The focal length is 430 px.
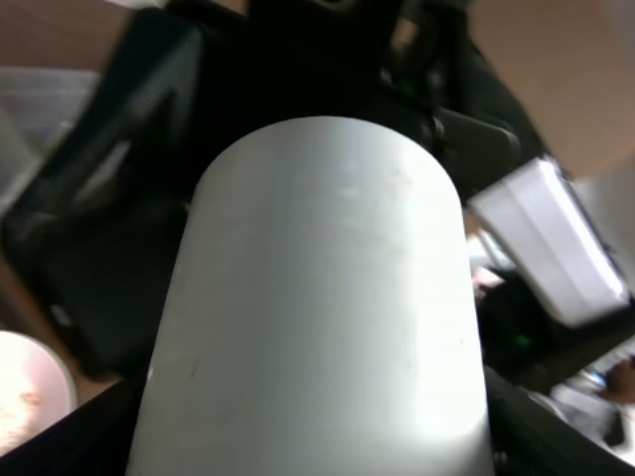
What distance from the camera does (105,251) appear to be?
519 millimetres

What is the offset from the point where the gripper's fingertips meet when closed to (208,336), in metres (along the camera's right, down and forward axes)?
(-0.016, -0.018, -0.027)

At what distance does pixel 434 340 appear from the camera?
71mm

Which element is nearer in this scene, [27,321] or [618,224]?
[27,321]

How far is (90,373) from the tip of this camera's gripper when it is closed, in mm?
431

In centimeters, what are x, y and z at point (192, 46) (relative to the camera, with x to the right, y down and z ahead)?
(-3.6, -5.5, 12.4)

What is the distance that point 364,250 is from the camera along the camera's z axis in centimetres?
7.5

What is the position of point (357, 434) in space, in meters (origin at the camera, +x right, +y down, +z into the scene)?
(0.005, 0.026, 0.056)

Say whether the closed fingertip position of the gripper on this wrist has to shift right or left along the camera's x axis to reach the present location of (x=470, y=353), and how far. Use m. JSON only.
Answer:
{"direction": "right", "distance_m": 0.029}

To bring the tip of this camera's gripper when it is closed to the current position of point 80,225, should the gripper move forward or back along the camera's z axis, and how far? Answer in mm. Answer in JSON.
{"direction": "forward", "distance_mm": 18}

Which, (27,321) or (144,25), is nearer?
(144,25)

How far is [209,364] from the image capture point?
6.5cm

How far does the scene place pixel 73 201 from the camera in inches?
4.08

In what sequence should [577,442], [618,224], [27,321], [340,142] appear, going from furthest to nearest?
[618,224] > [27,321] > [340,142] > [577,442]

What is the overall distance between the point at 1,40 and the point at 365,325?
2.332 ft

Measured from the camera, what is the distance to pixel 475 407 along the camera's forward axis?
0.236 feet

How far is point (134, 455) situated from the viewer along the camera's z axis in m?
0.07

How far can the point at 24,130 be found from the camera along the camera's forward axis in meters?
0.52

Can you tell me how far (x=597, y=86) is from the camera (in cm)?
78.5

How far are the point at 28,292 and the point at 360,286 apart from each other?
0.47 meters

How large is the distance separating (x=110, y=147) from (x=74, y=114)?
56.7cm

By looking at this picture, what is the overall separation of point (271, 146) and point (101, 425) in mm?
58

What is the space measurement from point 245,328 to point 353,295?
1.8cm

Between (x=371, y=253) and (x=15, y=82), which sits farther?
(x=15, y=82)

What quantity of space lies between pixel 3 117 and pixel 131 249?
0.717 feet

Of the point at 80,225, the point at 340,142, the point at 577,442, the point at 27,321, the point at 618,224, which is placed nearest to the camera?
the point at 577,442

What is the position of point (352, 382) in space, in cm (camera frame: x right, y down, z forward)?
(0.5, 2.0, 6.0)
